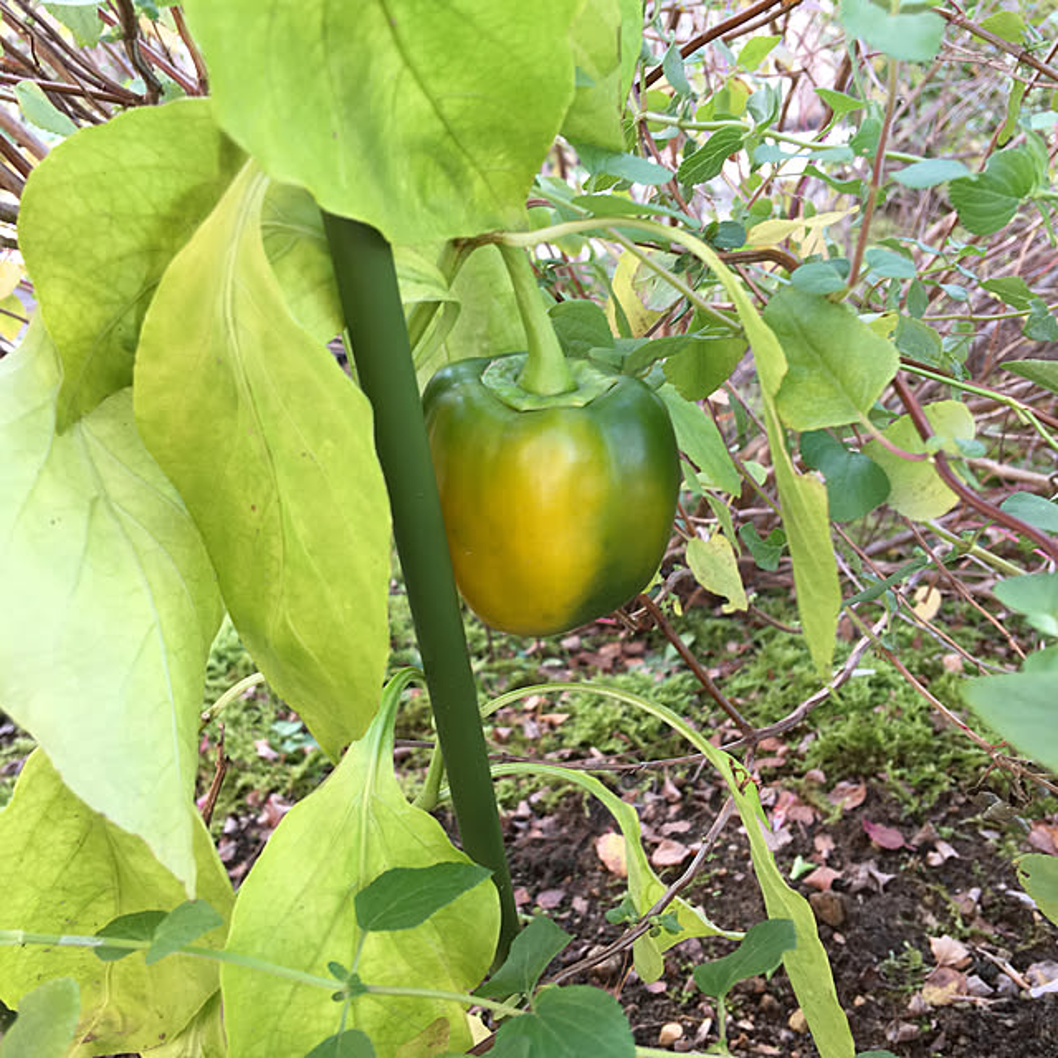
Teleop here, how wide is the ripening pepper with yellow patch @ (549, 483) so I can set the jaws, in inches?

3

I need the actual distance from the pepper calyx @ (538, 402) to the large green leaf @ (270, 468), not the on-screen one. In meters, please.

0.09

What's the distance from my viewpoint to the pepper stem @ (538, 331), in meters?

0.40

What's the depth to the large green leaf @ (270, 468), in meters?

0.35

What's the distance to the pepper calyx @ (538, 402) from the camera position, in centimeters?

40

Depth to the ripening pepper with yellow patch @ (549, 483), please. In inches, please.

16

